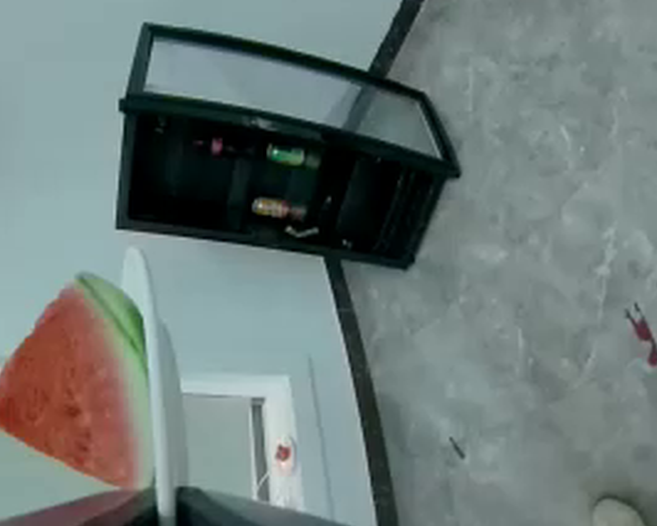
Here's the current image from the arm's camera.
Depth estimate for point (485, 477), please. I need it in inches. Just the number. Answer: 39.7
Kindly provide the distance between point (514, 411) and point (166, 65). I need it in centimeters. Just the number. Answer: 139.8
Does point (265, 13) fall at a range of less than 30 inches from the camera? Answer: No
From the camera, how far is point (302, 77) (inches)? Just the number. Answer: 48.9
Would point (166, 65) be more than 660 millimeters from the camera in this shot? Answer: Yes
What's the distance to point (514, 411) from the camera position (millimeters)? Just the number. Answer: 992
